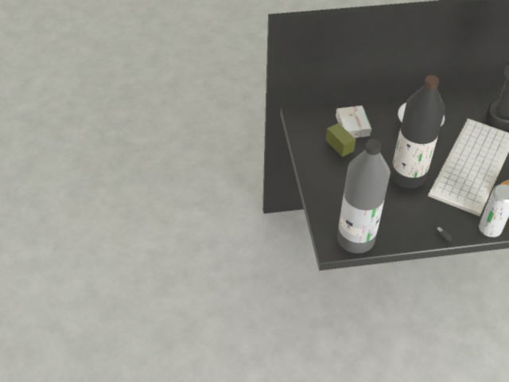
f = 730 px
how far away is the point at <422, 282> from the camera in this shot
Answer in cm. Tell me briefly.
Maybe 240 cm.
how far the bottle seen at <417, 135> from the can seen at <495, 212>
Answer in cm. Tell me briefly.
approx 24 cm
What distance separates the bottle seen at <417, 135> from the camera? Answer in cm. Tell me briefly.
Close to 166 cm.
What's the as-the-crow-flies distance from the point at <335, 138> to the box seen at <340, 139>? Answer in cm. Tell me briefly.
That's roughly 2 cm.
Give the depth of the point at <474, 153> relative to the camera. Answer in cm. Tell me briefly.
Approximately 185 cm.
